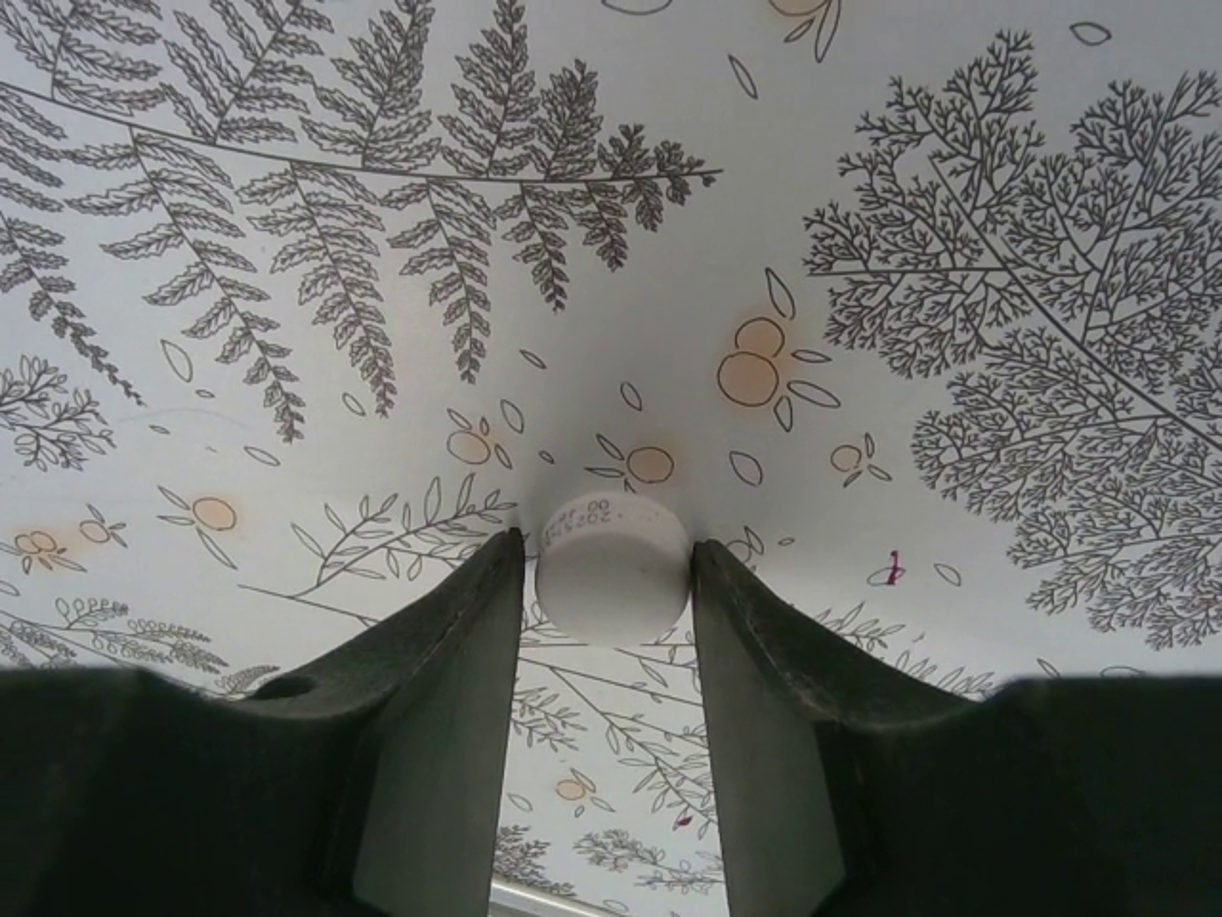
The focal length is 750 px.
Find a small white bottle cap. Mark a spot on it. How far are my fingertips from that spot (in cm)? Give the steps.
Where the fingertips would meet: at (605, 552), depth ≈ 14.9 cm
Small white bottle cap: at (611, 570), depth ≈ 13.7 cm
Forward = object depth − fingertip depth = 13.7 − 14.9 = -1.2 cm
Right of the fingertips ≈ 0.1 cm
Down from the fingertips ≈ 0.2 cm
Total distance = √(forward² + right² + down²) = √((-1.2)² + 0.1² + 0.2²) = 1.2 cm
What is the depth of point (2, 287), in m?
0.130
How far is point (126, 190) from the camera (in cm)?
12.0
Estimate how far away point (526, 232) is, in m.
0.120
